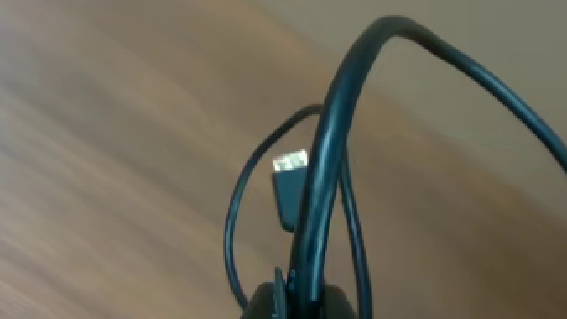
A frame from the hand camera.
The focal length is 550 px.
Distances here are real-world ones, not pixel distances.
**Question:** what is distance between point 480,106 and point 314,104
Tell me briefly.
**Answer:** Roughly 6.7 inches.

**Question:** what is distance between point 512,136 and point 430,215
Tell me briefly.
**Answer:** Roughly 4.9 inches.

**Question:** what is distance between point 383,167 and point 534,148
Tell me briefly.
**Answer:** Roughly 6.5 inches.

**Question:** What's the camera's distance to point 512,136? Tell me briefly.
**Answer:** 22.1 inches, roughly.

**Question:** What's the distance from my viewpoint to point 383,262? Tell me briefly.
**Answer:** Depth: 19.3 inches.

**Question:** camera to point 480,106 distance pls
Tell me briefly.
**Answer:** Somewhere near 21.6 inches.

